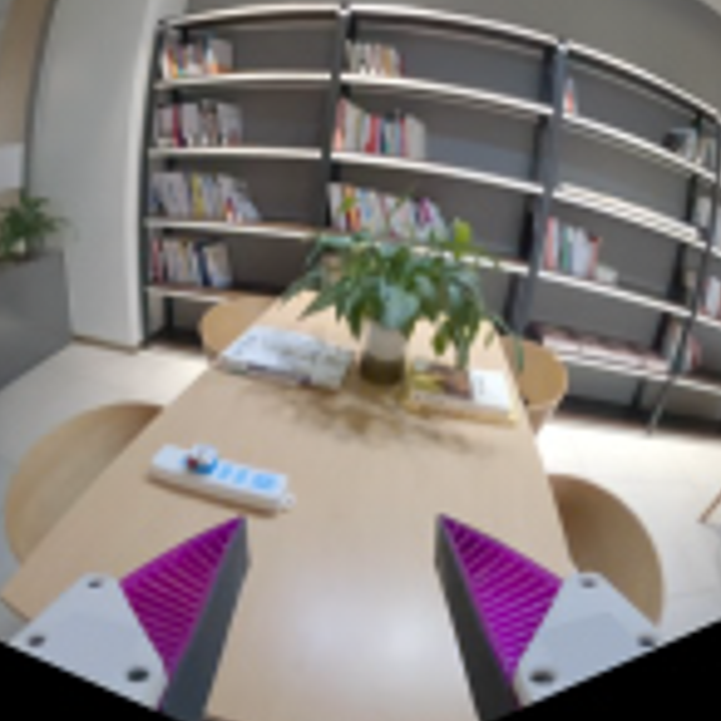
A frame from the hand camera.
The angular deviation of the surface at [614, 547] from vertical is 19 deg.
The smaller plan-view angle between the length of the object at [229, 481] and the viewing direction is 86 deg.
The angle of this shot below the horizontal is 26 deg.
